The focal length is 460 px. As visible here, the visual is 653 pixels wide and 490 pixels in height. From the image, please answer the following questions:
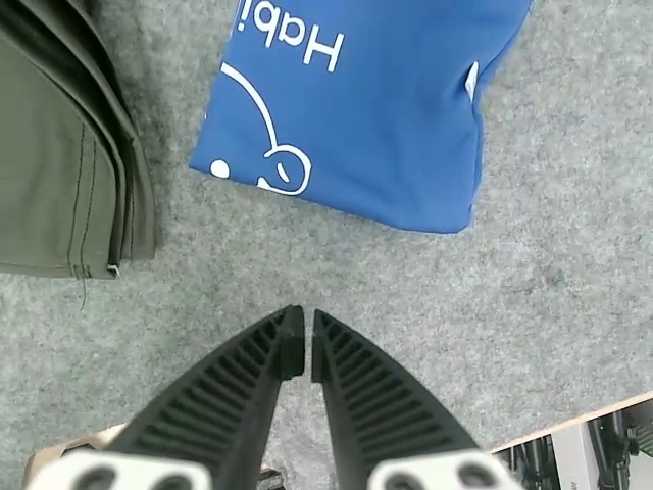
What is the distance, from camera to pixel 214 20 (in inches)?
9.56

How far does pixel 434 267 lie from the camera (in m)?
0.286

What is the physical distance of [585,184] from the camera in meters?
0.296

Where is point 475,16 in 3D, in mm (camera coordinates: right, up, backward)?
(72, 119, -239)

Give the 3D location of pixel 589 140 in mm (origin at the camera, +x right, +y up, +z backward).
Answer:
(160, 67, -292)

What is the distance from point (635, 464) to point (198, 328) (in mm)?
1010

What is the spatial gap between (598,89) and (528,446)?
1.078 metres

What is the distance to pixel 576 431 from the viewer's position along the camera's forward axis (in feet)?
3.484

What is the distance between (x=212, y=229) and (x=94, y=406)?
0.119m

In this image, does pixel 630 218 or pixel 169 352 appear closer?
pixel 169 352

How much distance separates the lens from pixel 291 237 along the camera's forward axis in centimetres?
26.6

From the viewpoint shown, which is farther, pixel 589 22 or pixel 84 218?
pixel 589 22

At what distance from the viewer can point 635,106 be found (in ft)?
0.965

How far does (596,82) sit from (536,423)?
0.738ft

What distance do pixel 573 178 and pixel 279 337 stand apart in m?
0.250

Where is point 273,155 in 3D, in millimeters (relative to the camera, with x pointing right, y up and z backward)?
(-33, 47, -242)

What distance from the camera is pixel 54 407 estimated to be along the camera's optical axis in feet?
0.832

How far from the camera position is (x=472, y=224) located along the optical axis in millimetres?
286

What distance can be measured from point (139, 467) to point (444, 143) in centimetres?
21.1

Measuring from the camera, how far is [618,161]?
0.977ft

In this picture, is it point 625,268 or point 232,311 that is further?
point 625,268
